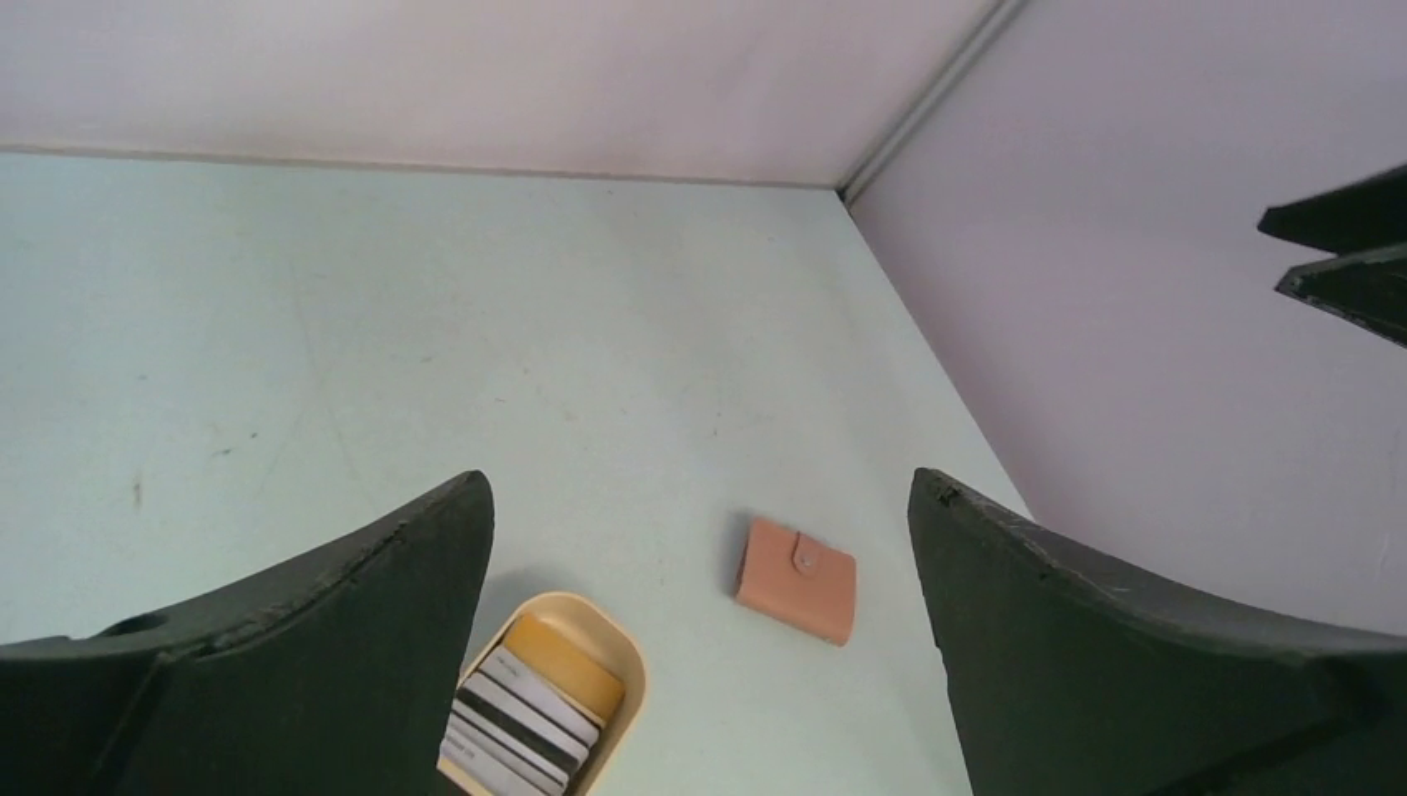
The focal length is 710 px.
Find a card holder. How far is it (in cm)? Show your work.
Position in the image: (798, 577)
Edge pixels: (781, 622), (817, 540)
Span in the image = sqrt((817 - 781)^2 + (622 - 540)^2) = 90 px
True span ≈ 7.7 cm
Depth = focal length * true span / span in the image = 710 * 7.7 / 90 = 60.7 cm
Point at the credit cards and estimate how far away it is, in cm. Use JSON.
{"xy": [515, 730], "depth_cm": 42.3}
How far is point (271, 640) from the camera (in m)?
0.073
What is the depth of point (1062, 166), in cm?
79.7
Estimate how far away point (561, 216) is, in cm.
70.7
